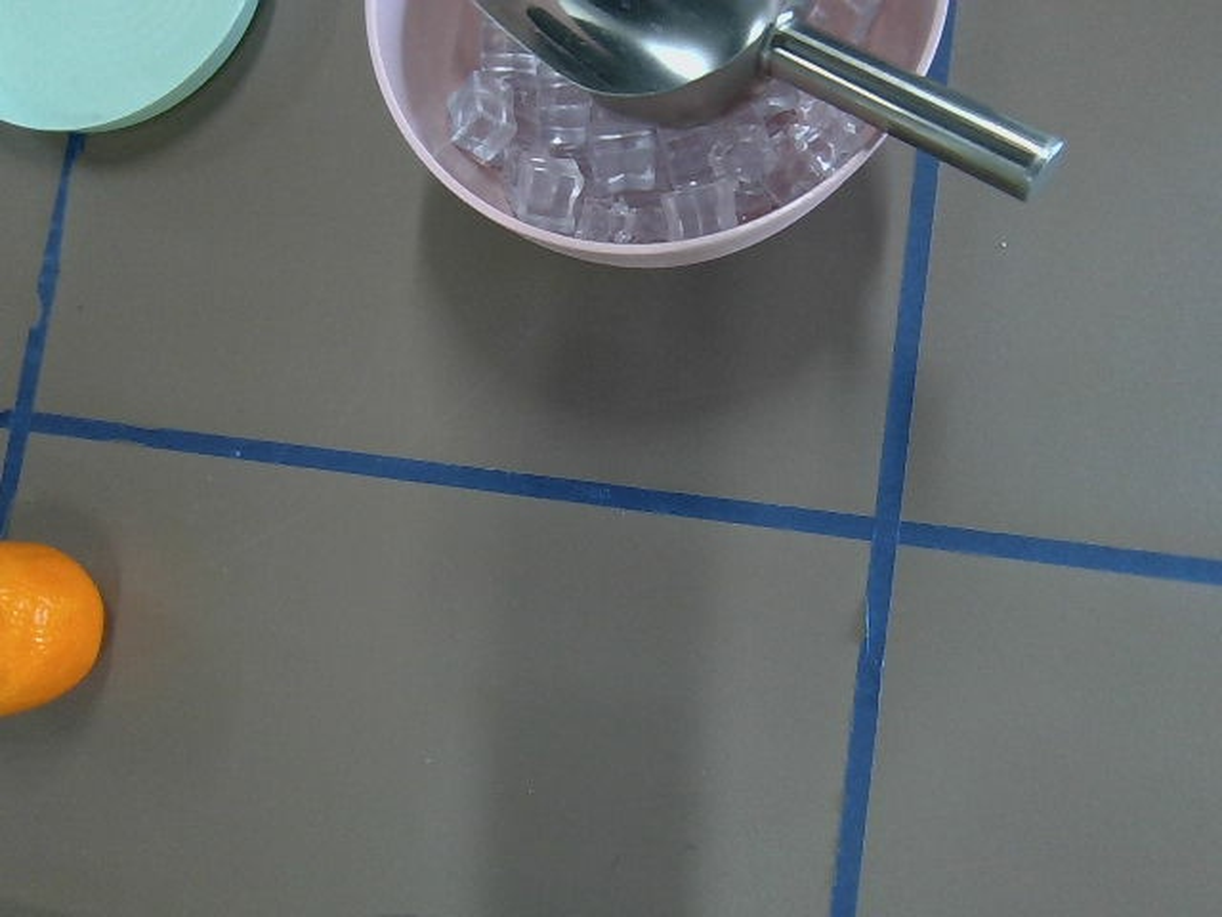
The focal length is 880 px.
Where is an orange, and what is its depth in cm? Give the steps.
Pixel: (48, 593)
Edges: (51, 549), (51, 700)
Apparent size = 700 − 549 = 151 px
Physical size ≈ 6.5 cm
Depth = focal length × physical size ÷ apparent size = 880 × 6.5 ÷ 151 = 37.9 cm
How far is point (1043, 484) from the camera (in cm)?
36.1
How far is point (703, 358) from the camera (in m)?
0.383
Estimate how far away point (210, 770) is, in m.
0.394
